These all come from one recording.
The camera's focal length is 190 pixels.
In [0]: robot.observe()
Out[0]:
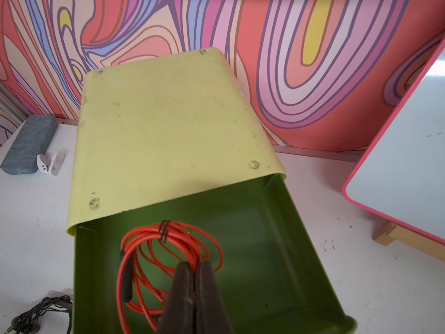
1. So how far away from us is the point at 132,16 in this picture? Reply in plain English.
30.3 centimetres.
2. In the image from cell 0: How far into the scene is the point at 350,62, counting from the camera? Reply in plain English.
Looks like 33.9 centimetres.
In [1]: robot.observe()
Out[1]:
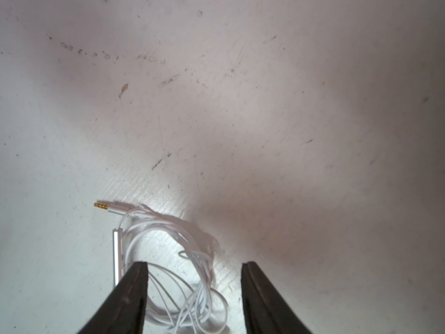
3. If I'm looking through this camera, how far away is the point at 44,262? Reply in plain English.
Approximately 14.0 centimetres.
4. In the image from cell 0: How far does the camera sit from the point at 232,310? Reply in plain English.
The camera is 17.5 centimetres from the point at 232,310.
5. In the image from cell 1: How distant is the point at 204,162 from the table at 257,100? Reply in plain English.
Around 5.1 centimetres, point to point.
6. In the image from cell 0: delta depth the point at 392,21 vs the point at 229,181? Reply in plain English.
About 13.8 centimetres.
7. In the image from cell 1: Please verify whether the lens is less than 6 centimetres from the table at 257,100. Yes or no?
No
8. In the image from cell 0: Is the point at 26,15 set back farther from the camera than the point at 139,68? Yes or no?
Yes
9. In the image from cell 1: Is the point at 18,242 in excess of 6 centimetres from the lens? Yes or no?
Yes
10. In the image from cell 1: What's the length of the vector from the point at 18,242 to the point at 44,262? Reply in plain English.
My estimate is 3.1 centimetres.
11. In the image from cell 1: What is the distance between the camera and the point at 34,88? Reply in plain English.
Looks like 13.6 centimetres.
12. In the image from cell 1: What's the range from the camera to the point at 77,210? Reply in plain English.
I'd say 13.6 centimetres.
